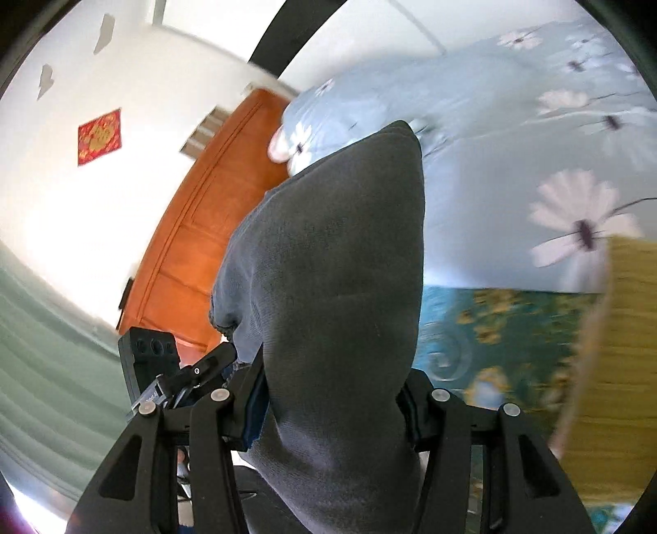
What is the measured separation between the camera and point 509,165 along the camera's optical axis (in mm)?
318

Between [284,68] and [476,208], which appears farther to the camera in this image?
[284,68]

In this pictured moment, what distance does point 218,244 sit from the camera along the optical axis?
3.978 feet

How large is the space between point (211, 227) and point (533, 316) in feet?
4.355

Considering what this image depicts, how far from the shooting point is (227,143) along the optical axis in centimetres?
120.3

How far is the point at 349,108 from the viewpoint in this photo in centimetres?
82.4

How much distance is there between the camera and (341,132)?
85.7 cm

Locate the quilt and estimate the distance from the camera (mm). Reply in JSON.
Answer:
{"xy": [513, 173], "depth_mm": 307}

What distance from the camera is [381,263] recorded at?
9.0 cm

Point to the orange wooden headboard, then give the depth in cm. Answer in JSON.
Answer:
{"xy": [201, 234], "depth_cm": 116.6}

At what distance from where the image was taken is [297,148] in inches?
40.68

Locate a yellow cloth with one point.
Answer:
(616, 349)

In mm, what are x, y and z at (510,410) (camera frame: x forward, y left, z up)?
(60, -62, -45)

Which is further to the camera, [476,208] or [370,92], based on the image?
[370,92]

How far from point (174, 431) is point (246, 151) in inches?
58.28

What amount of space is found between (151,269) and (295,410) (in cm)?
131.8

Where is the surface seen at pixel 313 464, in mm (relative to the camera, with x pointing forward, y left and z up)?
(73, 5, -67)

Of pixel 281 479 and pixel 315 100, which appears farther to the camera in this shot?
pixel 315 100

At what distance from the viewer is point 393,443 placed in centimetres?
6.8

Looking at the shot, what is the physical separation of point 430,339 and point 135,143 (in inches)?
68.16
